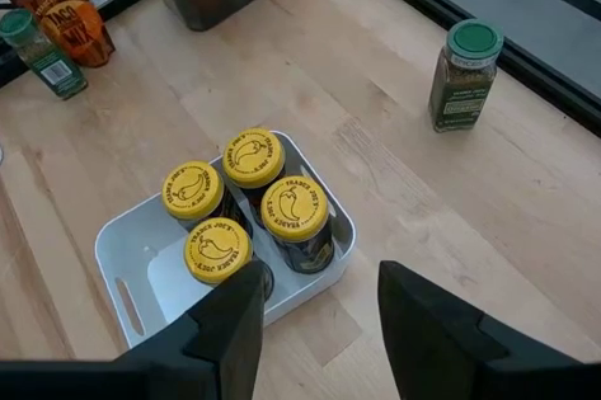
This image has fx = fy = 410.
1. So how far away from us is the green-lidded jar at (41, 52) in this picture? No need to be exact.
480 millimetres
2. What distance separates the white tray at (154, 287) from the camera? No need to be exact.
409 millimetres
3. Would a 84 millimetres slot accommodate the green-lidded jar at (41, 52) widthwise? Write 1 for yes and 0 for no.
1
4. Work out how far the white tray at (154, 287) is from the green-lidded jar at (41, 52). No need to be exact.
312 millimetres
